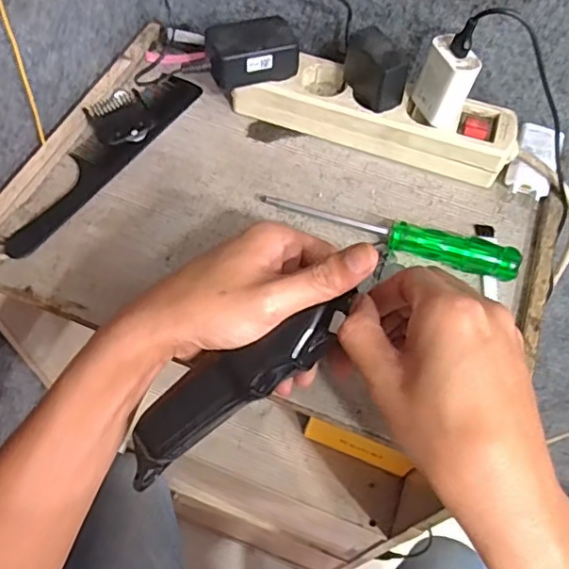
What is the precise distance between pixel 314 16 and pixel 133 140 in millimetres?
183

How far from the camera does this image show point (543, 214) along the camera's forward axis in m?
0.44

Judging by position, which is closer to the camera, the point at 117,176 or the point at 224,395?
the point at 224,395

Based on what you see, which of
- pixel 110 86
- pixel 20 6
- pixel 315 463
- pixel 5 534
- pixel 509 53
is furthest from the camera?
pixel 315 463

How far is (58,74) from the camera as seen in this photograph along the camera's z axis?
448 millimetres

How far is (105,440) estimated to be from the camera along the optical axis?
0.33 m

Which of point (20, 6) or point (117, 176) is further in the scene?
point (117, 176)

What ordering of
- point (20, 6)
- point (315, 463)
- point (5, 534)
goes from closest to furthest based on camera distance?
1. point (5, 534)
2. point (20, 6)
3. point (315, 463)

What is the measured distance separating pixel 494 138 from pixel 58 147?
1.129 ft

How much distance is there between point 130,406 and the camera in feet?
1.11

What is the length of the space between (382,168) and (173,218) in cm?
17.6

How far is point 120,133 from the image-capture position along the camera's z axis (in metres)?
0.46

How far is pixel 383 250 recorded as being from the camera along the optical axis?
16.56 inches

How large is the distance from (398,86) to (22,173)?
295mm

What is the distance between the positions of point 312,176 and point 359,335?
203 mm

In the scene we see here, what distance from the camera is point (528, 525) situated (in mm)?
237

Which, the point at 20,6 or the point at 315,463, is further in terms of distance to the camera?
the point at 315,463

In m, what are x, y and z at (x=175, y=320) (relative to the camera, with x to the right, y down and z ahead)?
(-0.060, 0.020, 0.311)

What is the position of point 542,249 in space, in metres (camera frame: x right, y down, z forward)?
(0.194, -0.027, 0.423)

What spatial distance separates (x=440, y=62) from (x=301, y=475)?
0.42 m

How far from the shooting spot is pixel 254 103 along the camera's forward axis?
0.47 metres

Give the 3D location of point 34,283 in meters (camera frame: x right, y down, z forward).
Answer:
(-0.175, -0.001, 0.394)

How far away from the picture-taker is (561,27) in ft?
1.34
